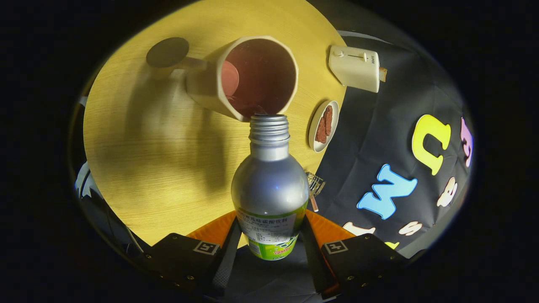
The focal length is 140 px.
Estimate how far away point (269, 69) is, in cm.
14.1
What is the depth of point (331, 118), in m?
0.473
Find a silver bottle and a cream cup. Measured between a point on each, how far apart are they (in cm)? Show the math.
Silver bottle: at (270, 185), depth ~ 8.6 cm
Cream cup: at (249, 78), depth ~ 17.4 cm
Offset across the image ~ 16.0 cm
Depth offset = 17.4 - 8.6 = 8.8 cm
Total distance = sqrt(offset across the image**2 + depth offset**2) = sqrt(16.0**2 + 8.8**2) = 18.3 cm
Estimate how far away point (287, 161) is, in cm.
9.6
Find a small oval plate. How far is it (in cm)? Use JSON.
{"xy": [313, 134], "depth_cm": 41.0}
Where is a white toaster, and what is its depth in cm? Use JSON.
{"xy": [356, 67], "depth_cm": 26.5}
